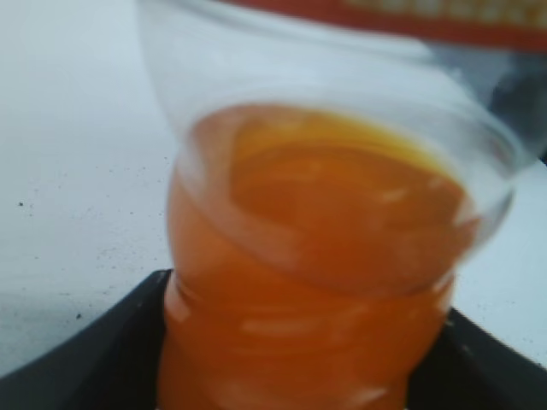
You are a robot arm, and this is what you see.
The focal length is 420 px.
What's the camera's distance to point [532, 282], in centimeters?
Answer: Around 18.5 centimeters.
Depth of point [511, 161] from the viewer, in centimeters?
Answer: Depth: 26.8 centimeters.
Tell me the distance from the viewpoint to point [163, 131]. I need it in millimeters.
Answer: 247 millimeters.
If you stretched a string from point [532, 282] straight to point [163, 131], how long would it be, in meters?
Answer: They're about 0.202 meters apart.
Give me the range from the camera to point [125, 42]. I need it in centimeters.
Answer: It's about 34.5 centimeters away.
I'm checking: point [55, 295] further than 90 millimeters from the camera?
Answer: Yes.
